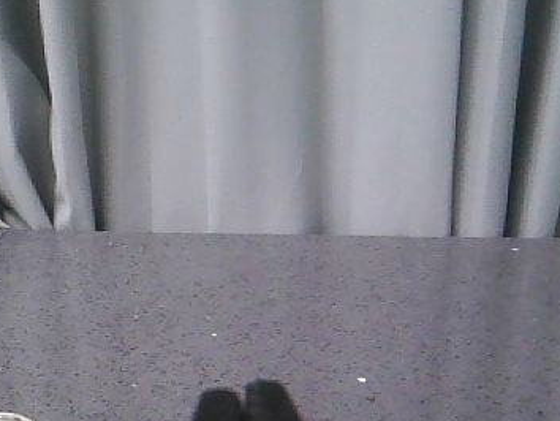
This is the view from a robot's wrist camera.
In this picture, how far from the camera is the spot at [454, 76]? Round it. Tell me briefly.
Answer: Relative to the camera, the spot at [454, 76] sits at a depth of 69 cm.
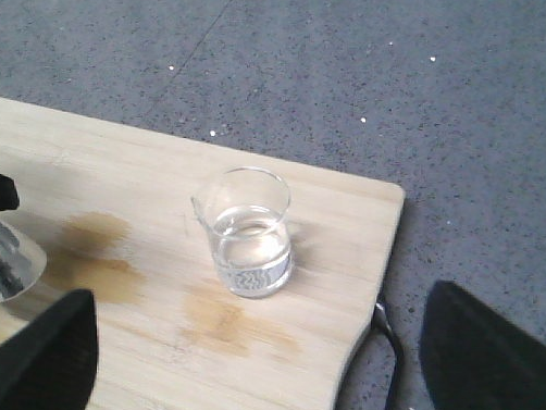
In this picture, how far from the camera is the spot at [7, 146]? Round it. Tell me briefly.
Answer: Relative to the camera, the spot at [7, 146] sits at a depth of 40 cm.
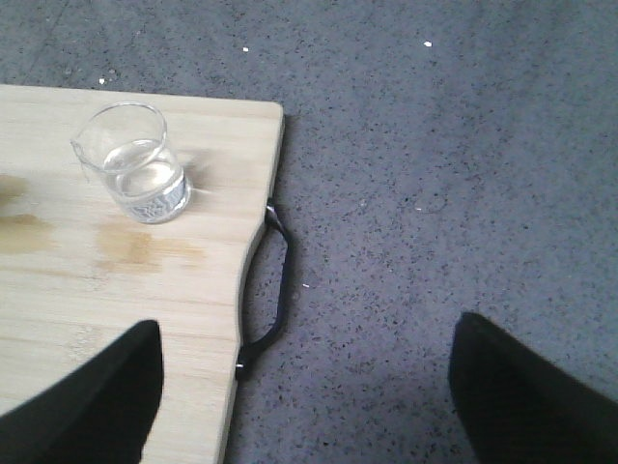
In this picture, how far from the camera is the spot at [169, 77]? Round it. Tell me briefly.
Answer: Relative to the camera, the spot at [169, 77] sits at a depth of 39 cm.
